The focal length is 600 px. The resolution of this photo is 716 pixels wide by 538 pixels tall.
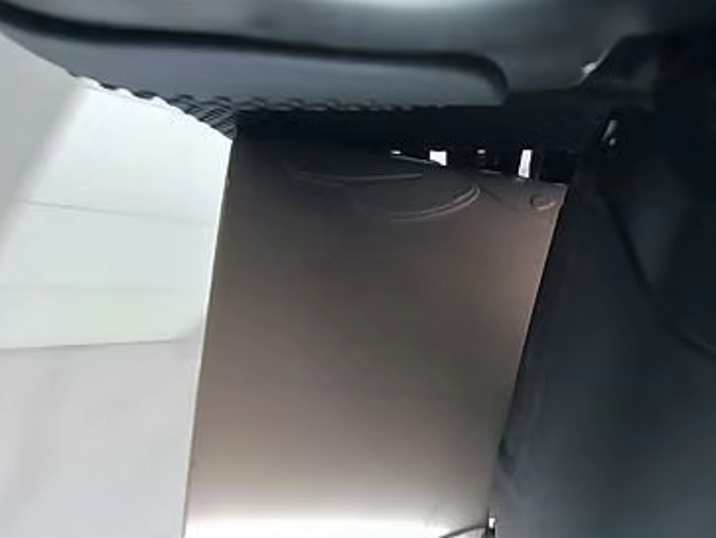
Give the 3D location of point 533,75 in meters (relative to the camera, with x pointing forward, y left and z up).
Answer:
(0.060, -0.018, 0.020)

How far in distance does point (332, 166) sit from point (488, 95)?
0.038m

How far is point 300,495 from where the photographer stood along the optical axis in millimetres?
92

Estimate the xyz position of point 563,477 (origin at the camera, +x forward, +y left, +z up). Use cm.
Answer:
(6.9, -2.5, -2.6)

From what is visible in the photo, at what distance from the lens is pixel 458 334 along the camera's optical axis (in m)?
0.095

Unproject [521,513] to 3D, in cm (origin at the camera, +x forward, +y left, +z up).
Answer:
(7.7, -2.2, -3.3)

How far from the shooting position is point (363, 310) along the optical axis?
96mm

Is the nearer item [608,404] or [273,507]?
[608,404]

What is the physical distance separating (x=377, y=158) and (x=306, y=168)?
12 mm

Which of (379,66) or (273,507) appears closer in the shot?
(379,66)

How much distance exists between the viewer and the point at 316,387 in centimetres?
9.4

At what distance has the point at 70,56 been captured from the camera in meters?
0.071

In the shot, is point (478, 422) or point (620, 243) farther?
point (478, 422)

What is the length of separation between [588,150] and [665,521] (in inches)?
1.65

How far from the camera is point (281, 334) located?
0.312ft

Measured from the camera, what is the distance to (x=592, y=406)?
0.064 meters

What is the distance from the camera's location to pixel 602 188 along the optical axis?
0.188 ft

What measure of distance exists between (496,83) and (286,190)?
1.75 inches

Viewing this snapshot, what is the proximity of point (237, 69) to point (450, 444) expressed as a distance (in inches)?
2.40

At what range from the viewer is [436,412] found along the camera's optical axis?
0.304ft

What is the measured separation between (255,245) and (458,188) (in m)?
0.034
